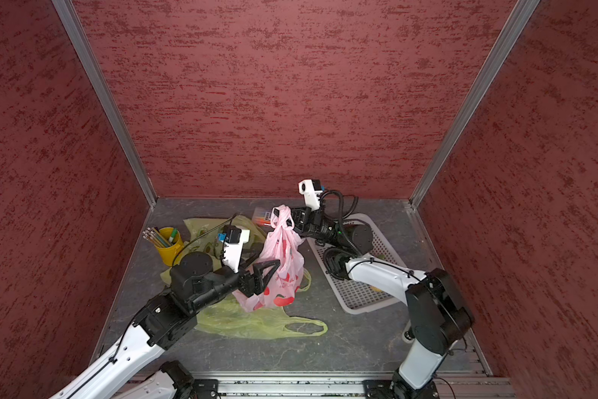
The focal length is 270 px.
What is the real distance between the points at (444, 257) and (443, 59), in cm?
68.7
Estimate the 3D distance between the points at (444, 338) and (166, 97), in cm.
99.3
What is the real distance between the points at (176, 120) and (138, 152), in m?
0.233
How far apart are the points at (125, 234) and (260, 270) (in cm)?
73.7
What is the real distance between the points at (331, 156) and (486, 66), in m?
0.527
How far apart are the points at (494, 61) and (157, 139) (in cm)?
112.1
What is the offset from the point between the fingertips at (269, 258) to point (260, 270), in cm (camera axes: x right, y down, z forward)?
-1.7, 1.5, -8.6
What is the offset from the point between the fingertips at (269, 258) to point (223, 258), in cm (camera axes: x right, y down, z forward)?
-9.2, -0.9, -9.2
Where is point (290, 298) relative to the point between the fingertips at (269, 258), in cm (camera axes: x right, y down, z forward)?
5.4, 11.4, 7.5
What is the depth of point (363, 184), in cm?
119.7
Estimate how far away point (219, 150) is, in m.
1.064
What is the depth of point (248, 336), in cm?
84.5
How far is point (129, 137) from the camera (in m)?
1.019
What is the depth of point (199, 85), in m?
0.872
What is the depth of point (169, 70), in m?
0.844
